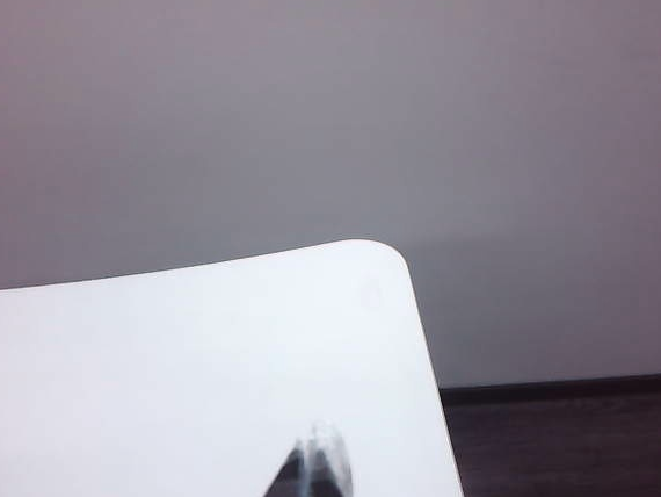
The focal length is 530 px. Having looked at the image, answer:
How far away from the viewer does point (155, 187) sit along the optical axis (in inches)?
32.51

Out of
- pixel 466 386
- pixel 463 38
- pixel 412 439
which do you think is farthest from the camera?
pixel 466 386

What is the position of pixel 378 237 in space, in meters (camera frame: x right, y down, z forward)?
(0.079, -0.018, 0.866)

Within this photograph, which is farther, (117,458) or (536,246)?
(536,246)

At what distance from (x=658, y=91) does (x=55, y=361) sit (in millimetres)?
788

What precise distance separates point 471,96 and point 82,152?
1.858 ft

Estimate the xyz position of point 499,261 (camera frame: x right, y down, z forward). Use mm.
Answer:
(286, 23, 886)

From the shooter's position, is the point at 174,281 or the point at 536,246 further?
the point at 536,246

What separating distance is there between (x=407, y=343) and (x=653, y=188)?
0.63 meters

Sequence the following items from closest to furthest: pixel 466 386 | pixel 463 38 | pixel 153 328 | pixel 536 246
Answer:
pixel 153 328 → pixel 463 38 → pixel 536 246 → pixel 466 386

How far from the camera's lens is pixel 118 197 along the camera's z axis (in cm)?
83.7

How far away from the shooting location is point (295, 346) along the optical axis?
1.290 feet

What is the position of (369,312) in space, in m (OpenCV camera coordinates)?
(0.031, 0.051, 0.414)

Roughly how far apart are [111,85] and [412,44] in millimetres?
409

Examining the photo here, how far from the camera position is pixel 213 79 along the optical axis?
731mm

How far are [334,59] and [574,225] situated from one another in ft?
1.52

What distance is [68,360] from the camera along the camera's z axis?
1.332 feet

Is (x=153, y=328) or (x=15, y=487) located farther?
(x=153, y=328)

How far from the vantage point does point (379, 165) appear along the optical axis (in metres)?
0.79

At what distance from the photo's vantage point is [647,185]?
796 millimetres

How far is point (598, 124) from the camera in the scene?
74.7 cm

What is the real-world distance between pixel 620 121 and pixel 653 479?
692 mm

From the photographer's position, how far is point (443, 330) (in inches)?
38.46
